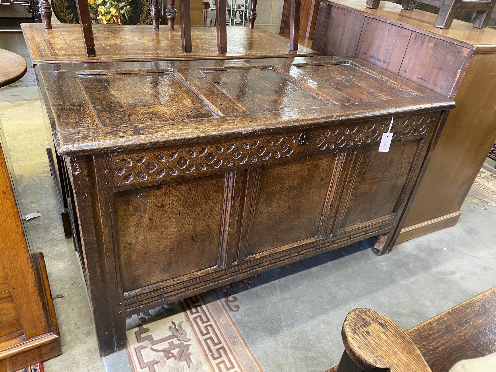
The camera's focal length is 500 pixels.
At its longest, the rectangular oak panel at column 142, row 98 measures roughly 1.2 ft.
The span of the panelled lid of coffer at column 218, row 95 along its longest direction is 4.0 ft.
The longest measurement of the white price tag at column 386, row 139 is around 0.4 ft.
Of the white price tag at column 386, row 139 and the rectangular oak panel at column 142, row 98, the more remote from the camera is the white price tag.
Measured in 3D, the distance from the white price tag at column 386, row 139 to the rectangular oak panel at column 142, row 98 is 2.6 ft.
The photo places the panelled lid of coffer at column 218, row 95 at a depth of 4.9 ft.
